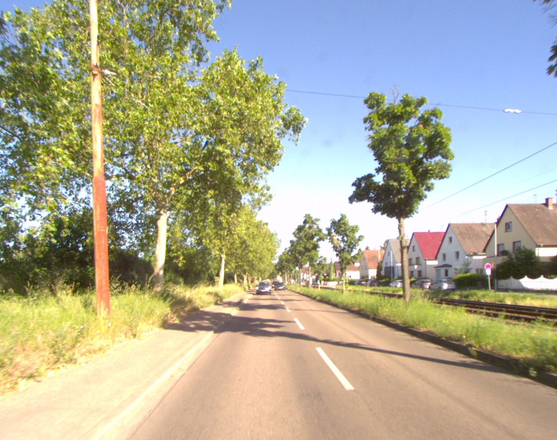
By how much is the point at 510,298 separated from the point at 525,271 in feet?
64.2

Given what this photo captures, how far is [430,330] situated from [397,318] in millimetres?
2957

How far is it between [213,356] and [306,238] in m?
36.3

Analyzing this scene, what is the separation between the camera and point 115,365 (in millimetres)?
5910

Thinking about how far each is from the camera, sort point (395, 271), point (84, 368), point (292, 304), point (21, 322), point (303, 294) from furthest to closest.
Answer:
point (395, 271) → point (303, 294) → point (292, 304) → point (21, 322) → point (84, 368)

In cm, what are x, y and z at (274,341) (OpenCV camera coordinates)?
(-13, 333, 884)

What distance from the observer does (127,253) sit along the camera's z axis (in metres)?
22.6

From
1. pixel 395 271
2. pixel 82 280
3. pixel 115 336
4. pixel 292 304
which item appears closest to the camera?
pixel 115 336

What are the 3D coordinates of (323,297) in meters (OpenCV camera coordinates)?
(3.16, 5.57, 23.71)

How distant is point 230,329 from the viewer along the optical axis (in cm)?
1119

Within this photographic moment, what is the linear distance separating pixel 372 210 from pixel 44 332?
13.2m

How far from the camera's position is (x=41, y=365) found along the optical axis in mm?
4918

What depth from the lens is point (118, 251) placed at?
60.1 ft

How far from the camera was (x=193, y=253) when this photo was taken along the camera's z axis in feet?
121

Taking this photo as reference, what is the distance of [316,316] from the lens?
47.8ft

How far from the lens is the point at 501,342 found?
6.86 m

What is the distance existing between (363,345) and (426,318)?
3099 millimetres

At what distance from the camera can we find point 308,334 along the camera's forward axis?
9.78 metres

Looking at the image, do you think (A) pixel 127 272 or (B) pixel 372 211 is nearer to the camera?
(B) pixel 372 211

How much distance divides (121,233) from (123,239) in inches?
81.8

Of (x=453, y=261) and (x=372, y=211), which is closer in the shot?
(x=372, y=211)

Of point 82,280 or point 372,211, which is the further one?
point 82,280

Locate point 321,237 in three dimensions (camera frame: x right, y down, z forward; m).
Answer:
(5.19, 2.34, 42.15)
